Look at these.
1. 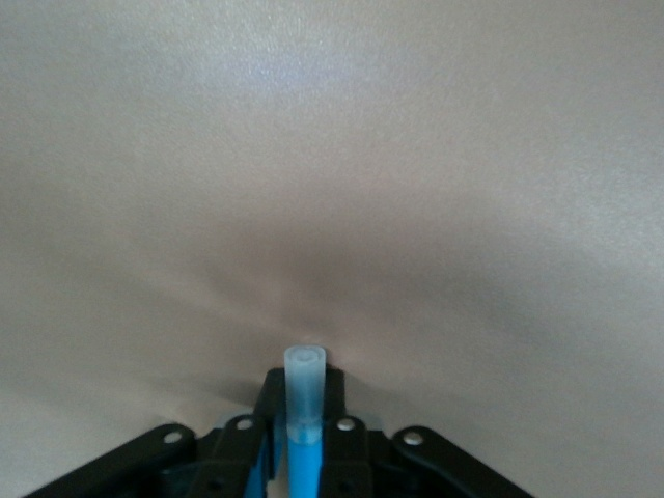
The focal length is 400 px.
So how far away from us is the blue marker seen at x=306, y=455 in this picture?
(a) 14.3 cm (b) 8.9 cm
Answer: (a)
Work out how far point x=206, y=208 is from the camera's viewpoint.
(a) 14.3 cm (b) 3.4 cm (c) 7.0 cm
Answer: (a)
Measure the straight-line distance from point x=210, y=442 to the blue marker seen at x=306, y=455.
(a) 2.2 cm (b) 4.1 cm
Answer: (b)
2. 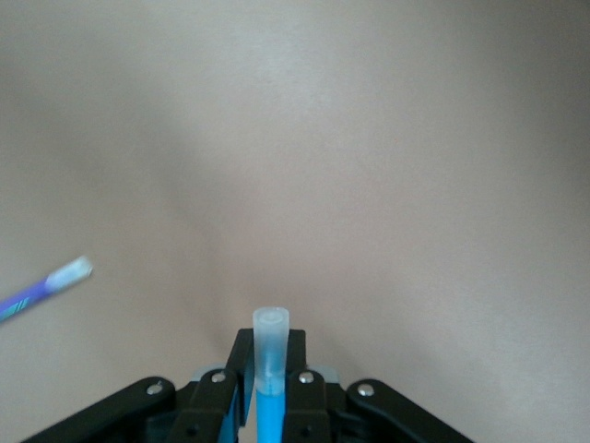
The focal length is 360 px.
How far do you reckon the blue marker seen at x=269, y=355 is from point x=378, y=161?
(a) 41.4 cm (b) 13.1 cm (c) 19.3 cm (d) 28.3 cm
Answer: (c)
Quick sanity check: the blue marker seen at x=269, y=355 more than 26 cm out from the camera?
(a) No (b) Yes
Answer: (a)
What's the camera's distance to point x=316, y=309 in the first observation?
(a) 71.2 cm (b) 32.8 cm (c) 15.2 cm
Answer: (c)
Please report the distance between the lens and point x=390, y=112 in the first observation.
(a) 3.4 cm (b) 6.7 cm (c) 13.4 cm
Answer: (c)
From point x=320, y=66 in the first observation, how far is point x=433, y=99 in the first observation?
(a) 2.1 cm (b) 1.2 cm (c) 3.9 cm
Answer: (c)
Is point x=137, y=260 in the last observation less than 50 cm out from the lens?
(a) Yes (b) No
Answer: (a)
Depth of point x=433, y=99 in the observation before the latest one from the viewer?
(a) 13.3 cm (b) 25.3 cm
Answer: (a)
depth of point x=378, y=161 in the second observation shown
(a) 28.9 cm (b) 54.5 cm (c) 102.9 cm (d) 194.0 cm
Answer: (a)
